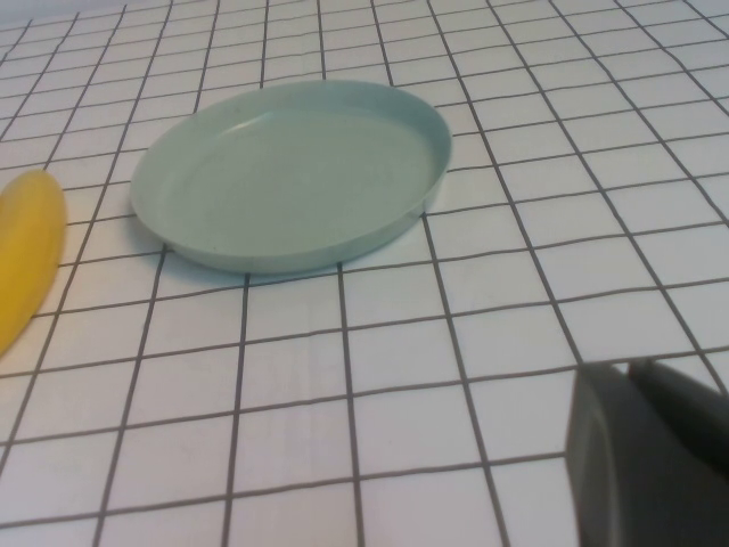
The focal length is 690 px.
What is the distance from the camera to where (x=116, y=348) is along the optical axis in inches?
13.13

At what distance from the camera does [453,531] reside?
24.4 centimetres

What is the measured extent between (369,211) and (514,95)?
0.525 ft

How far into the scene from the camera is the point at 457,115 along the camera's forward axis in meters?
0.461

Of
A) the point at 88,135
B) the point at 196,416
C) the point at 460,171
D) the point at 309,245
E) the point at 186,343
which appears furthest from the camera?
the point at 88,135

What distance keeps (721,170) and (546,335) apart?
16.4 centimetres

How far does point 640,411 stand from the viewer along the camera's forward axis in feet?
0.307

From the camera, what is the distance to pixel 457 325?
1.044ft

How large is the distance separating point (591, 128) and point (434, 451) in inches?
10.06

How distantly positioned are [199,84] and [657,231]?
0.362 meters

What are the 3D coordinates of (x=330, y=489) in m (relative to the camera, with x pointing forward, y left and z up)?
(0.262, 0.012, -0.076)

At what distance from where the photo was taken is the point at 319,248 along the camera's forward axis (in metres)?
0.339

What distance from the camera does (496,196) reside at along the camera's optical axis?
38.8cm

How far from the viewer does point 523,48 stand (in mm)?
525

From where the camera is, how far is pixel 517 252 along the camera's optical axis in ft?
1.152

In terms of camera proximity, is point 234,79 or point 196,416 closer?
point 196,416

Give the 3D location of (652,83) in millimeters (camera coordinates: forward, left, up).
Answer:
(462, -192, 136)

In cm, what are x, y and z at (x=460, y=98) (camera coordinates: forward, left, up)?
(47.8, -6.8, 13.1)

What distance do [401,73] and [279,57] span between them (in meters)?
0.111

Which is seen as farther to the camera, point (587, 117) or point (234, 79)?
point (234, 79)

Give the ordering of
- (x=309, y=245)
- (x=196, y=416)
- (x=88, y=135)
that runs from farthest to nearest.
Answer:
(x=88, y=135) → (x=309, y=245) → (x=196, y=416)

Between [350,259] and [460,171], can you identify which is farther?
[460,171]

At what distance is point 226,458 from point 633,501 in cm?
23.1
